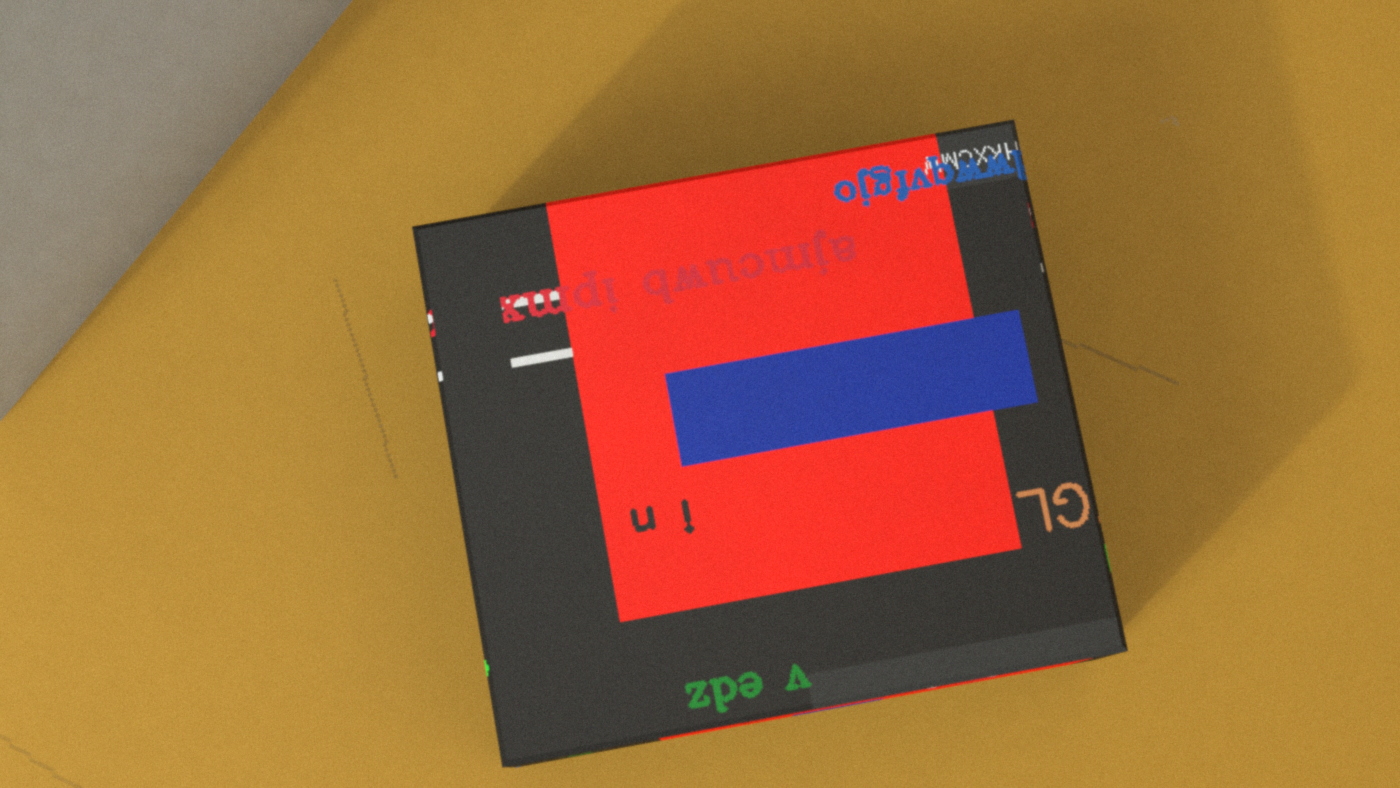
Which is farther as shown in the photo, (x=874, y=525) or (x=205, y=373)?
(x=205, y=373)

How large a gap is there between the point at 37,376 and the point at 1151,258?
0.17m

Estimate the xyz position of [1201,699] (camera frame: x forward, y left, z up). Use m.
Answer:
(0.324, -0.073, -0.044)

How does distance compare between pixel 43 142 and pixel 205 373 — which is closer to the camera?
pixel 43 142

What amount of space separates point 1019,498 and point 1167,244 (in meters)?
0.06

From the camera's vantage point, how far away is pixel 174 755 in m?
0.32

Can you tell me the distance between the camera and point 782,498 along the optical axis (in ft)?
0.99

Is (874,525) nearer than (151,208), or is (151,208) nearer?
(874,525)

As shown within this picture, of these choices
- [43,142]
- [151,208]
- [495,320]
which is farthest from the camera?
[151,208]

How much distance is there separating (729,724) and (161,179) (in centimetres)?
11.4

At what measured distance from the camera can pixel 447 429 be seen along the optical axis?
0.993ft

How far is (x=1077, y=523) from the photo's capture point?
30.0 cm

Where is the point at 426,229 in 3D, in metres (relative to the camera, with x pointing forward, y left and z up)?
(0.307, 0.038, 0.023)

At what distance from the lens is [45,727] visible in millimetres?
323

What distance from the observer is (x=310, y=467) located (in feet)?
1.08

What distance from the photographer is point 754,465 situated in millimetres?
301

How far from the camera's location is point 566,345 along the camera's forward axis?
304 millimetres

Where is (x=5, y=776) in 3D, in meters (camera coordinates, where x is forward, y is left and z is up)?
(0.321, 0.100, -0.055)

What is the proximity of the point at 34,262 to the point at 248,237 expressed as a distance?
1.56 inches

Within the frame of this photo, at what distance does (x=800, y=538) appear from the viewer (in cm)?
30.0

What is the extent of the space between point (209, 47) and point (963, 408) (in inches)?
4.49

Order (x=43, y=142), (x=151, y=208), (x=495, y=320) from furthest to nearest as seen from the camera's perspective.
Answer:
(x=151, y=208) → (x=495, y=320) → (x=43, y=142)

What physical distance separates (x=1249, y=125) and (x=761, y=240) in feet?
0.27
